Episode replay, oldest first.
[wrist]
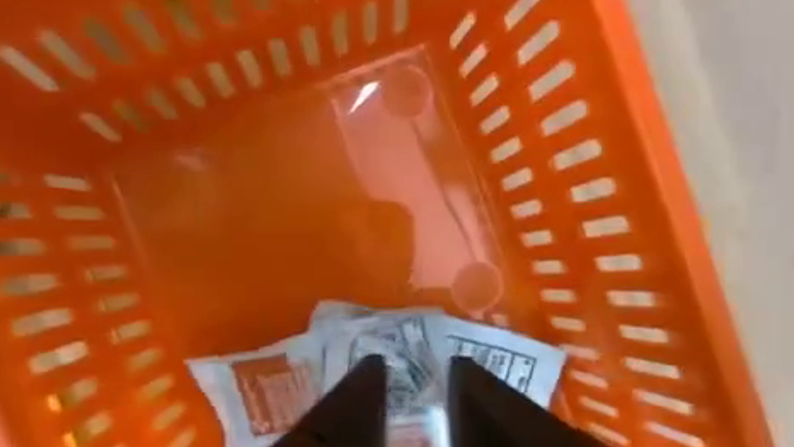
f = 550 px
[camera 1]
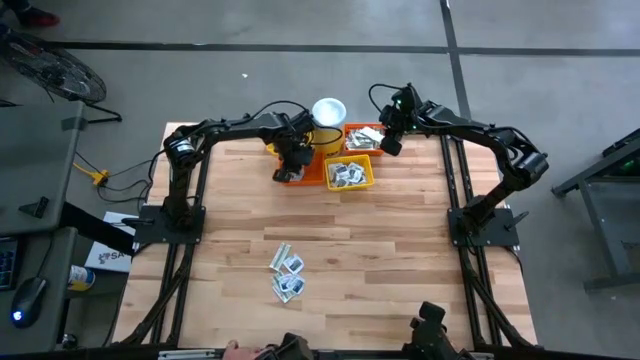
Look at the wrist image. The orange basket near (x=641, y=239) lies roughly 1.9 in from the fingertips.
